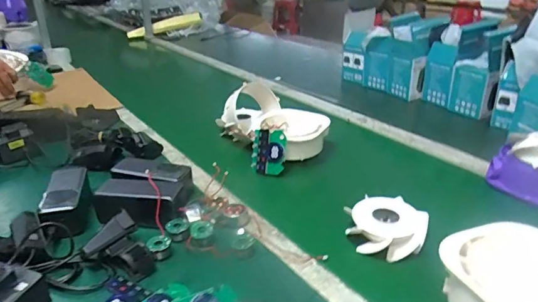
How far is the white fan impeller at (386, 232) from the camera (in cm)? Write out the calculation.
Edge pixels: (345, 229), (427, 229)
Physical span ≈ 12.0 cm
Span in the image = 427 - 345 = 82 px
Focal length ≈ 420 px
Depth = focal length × physical span / span in the image = 420 × 12.0 / 82 = 61.5 cm
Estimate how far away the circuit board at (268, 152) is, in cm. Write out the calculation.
Edge pixels: (268, 129), (268, 175)
Physical span ≈ 8.6 cm
Span in the image = 175 - 129 = 46 px
Depth = focal length × physical span / span in the image = 420 × 8.6 / 46 = 78.5 cm
